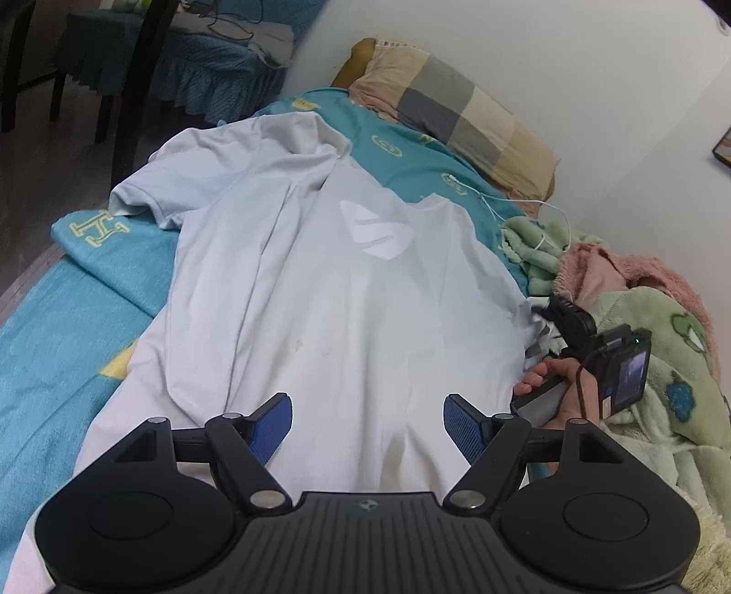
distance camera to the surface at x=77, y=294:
17.9 cm
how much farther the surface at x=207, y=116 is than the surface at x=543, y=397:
47.1 cm
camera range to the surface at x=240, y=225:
26.4 cm
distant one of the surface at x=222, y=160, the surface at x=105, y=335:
the surface at x=222, y=160
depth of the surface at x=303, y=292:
24.7 cm
